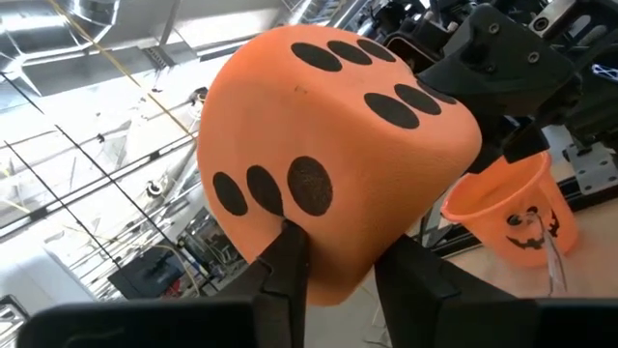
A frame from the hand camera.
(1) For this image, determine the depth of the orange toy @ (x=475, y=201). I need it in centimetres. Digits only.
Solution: 47.0
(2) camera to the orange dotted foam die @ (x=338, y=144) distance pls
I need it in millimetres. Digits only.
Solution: 79
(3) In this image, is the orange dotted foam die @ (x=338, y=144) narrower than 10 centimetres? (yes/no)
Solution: yes
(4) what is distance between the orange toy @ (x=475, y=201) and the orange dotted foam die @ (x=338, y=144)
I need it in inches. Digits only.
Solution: 18.2
